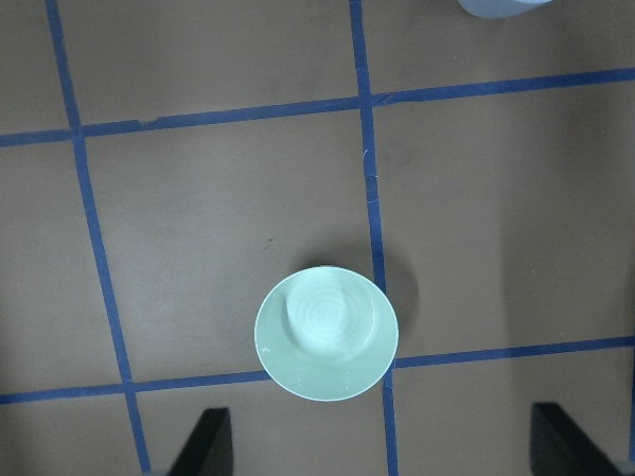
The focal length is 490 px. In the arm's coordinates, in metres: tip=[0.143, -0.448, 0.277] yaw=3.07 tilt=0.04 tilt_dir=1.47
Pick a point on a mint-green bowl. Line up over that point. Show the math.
Mint-green bowl: at (325, 328)
Spot straight below the gripper: (355, 254)
Gap right in the image ~ -0.029 m
Gap up in the image ~ -0.068 m
Image right, in the arm's axes = (cos(yaw), sin(yaw)) = (cos(3.07), sin(3.07)) = (-0.997, 0.072)
Image up, in the arm's axes = (-sin(yaw), cos(yaw)) = (-0.072, -0.997)
Move = gap right * image right + gap up * image up = -0.029 * (-0.997, 0.072) + (-0.068) * (-0.072, -0.997) = (0.034, 0.066) m
Target = tip + move = (0.143, -0.448) + (0.034, 0.066) = (0.177, -0.382) m
Length of the move = sqrt(0.034**2 + 0.066**2) = 0.074 m
Lined up before moving (within 0.02 m)? 0.074 >= 0.02, so no
